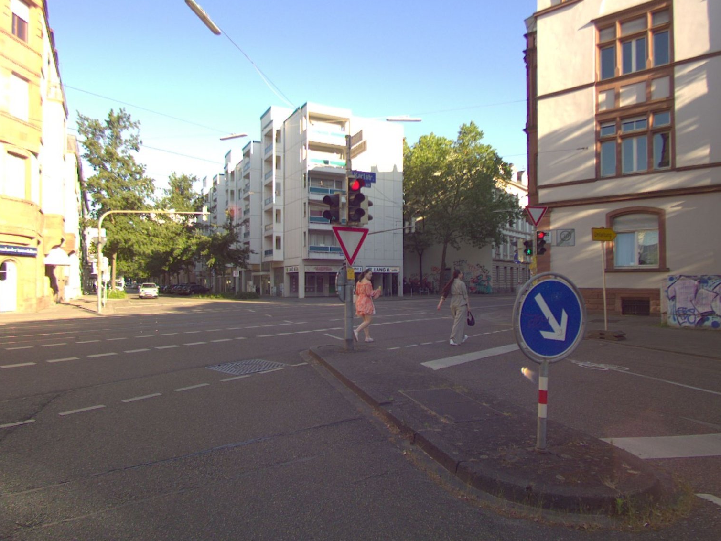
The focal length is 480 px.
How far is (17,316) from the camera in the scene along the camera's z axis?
20.3 meters

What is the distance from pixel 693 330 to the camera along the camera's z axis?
569 inches

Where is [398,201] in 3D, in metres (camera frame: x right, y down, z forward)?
(4.10, -7.24, 51.78)

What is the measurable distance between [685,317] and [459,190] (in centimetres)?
3846

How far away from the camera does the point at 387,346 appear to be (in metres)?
10.6

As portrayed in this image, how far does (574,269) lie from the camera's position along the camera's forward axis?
21.3m

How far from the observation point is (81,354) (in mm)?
9030

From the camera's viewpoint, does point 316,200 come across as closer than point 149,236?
Yes

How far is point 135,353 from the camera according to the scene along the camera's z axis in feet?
29.8

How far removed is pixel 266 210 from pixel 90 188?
18.7 metres

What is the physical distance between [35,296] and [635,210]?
27.5m

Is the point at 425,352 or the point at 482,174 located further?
the point at 482,174

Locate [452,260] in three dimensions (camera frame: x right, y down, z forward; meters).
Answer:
(12.19, -1.34, 64.56)

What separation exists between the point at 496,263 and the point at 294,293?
27.4 m

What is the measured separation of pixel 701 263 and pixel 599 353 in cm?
1128

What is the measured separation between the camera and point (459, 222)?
2153 inches

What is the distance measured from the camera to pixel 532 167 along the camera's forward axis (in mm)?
24111

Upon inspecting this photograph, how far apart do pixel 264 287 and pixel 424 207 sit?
22928 mm

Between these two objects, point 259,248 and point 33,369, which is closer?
point 33,369

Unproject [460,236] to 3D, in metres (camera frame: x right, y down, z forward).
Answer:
(12.09, -3.97, 58.44)

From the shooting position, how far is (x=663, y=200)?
19.3 meters

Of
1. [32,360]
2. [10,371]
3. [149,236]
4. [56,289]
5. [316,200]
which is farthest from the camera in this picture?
[149,236]

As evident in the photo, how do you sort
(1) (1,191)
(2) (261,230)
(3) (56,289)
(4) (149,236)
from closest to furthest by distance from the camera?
(1) (1,191) < (3) (56,289) < (2) (261,230) < (4) (149,236)
